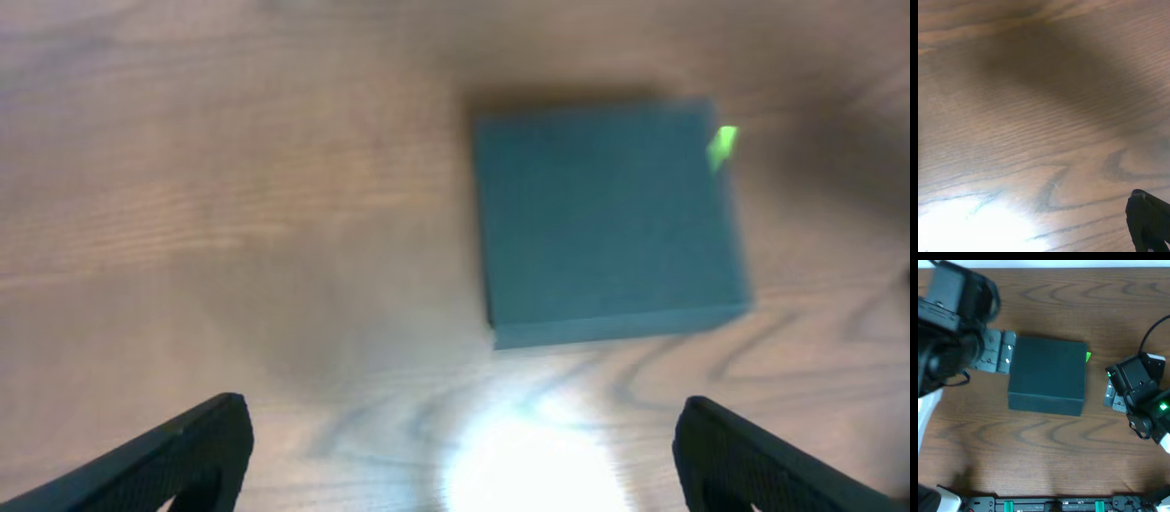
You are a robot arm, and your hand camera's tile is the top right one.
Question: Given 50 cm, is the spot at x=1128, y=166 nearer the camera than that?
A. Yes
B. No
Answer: A

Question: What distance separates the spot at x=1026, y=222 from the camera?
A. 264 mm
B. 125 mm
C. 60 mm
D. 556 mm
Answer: A

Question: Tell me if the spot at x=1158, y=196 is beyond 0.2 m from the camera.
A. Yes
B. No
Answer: A

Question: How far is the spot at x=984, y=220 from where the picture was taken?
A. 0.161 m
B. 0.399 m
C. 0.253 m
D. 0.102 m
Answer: C

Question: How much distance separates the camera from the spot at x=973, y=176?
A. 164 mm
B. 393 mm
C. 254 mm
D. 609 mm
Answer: C

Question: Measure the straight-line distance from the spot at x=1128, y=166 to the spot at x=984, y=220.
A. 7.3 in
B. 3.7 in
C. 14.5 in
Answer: A

